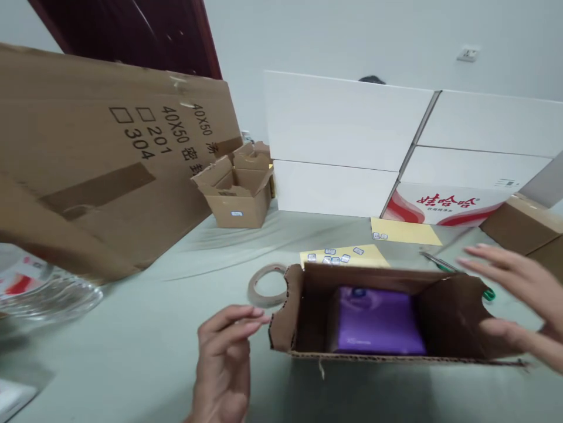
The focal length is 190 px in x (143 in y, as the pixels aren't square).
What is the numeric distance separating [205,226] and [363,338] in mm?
506

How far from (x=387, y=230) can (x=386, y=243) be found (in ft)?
0.23

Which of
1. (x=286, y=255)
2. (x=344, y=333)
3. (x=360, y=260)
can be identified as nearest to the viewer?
(x=344, y=333)

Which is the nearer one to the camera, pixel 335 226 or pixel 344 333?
pixel 344 333

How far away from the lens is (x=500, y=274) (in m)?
0.12

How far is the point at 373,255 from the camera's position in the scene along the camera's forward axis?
42.5 cm

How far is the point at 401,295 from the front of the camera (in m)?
0.26

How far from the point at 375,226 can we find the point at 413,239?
0.12m

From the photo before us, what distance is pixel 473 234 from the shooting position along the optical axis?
17.90 inches

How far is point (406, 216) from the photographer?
52.1cm

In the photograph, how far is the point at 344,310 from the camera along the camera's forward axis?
0.807 ft

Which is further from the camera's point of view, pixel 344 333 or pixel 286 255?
pixel 286 255

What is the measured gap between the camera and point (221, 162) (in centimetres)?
57.7

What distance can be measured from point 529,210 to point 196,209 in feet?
3.03

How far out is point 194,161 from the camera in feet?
1.84

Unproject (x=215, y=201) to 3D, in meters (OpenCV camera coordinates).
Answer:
(-0.148, -0.031, 0.509)

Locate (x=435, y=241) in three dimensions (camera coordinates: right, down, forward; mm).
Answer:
(449, 118, 447)

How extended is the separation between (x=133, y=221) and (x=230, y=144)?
1.355 feet

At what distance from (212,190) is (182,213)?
0.441ft

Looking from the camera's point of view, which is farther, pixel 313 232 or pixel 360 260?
pixel 313 232

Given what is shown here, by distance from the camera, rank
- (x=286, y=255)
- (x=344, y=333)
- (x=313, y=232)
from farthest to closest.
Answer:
1. (x=313, y=232)
2. (x=286, y=255)
3. (x=344, y=333)

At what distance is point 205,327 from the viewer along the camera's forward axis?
189 mm

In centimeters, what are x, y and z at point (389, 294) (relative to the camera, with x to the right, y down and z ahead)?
(16.7, 17.4, 25.7)
